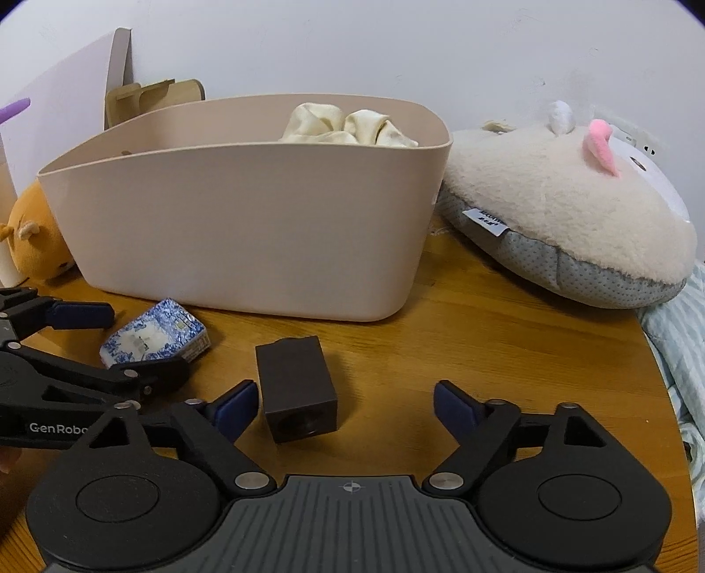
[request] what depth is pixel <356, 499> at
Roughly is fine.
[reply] 2 in
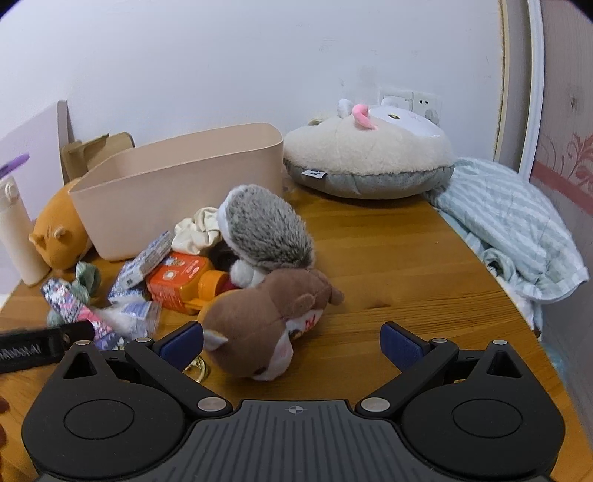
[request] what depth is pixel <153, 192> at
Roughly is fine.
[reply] 11 in
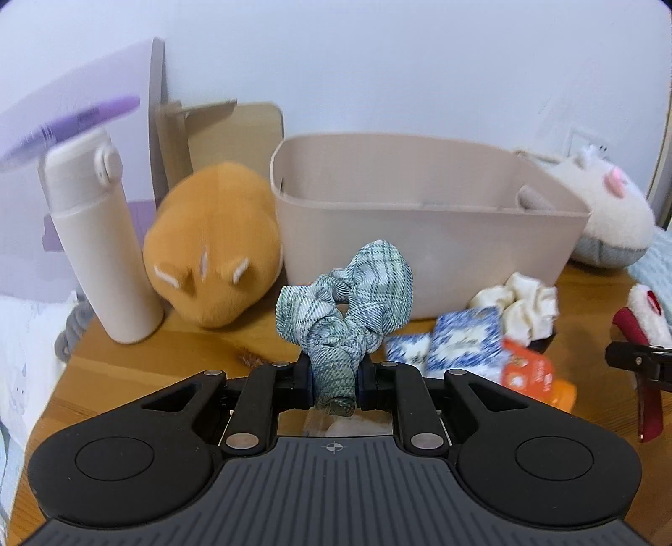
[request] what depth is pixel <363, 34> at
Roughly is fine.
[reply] 16 in
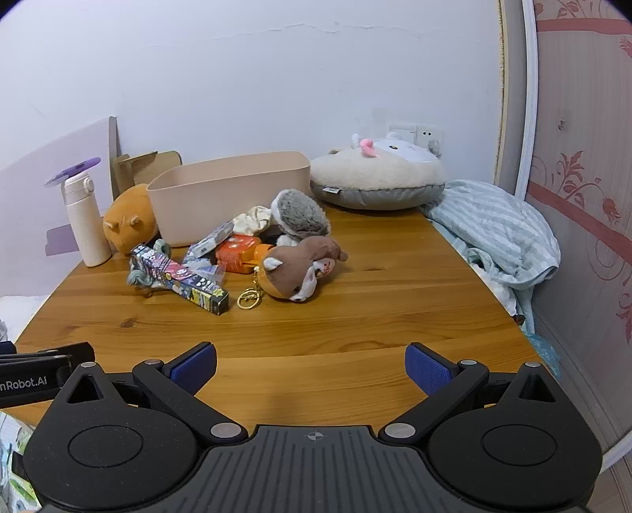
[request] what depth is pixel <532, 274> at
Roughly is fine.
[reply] 17 in
